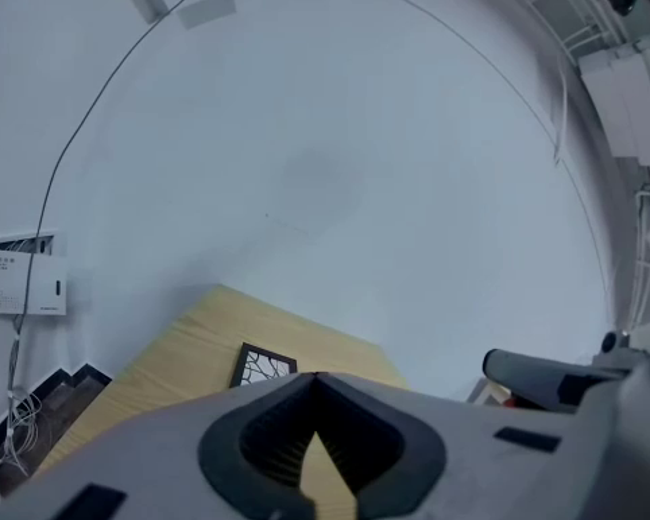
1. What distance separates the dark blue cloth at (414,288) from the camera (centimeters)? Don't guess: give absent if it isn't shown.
absent
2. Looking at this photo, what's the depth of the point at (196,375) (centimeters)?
Approx. 23 cm.
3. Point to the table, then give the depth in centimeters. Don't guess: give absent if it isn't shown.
(175,341), 27 cm
